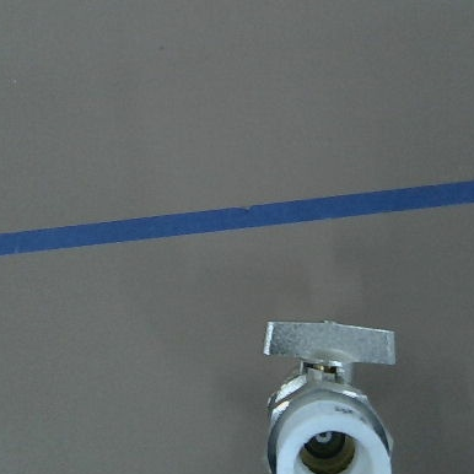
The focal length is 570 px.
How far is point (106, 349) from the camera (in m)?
0.272
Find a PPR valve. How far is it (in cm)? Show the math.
Location: (330, 441)
Edge pixels: (269, 420), (380, 420)
Size in the image = 380 − 269 = 111 px
Physical size ≈ 3.7 cm
Depth = focal length × physical size ÷ size in the image = 570 × 3.7 ÷ 111 = 19.0 cm
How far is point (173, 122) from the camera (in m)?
0.269
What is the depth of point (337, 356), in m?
0.212
